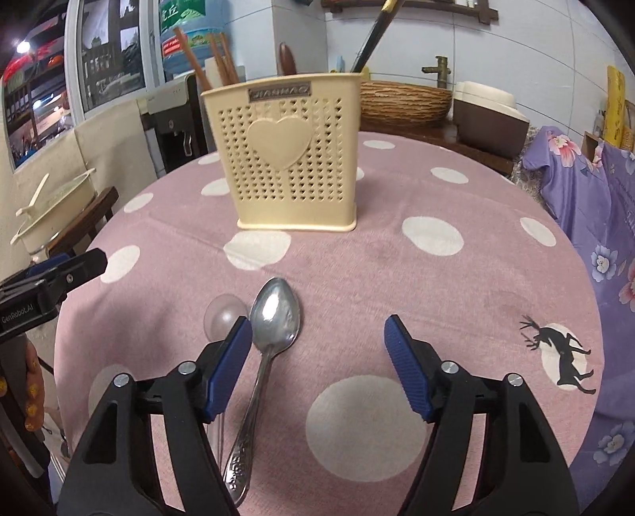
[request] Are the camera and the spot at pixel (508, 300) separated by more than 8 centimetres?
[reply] Yes
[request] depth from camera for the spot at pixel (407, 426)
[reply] 11 centimetres
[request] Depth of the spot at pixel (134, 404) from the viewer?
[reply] 5 centimetres
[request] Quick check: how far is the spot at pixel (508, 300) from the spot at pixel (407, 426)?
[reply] 14 centimetres
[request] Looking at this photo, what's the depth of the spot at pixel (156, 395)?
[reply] 6 centimetres
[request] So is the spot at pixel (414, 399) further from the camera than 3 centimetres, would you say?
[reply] Yes
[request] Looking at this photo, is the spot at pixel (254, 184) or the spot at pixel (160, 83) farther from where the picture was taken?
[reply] The spot at pixel (160, 83)
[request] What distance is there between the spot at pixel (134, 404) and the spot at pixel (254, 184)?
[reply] 22 centimetres
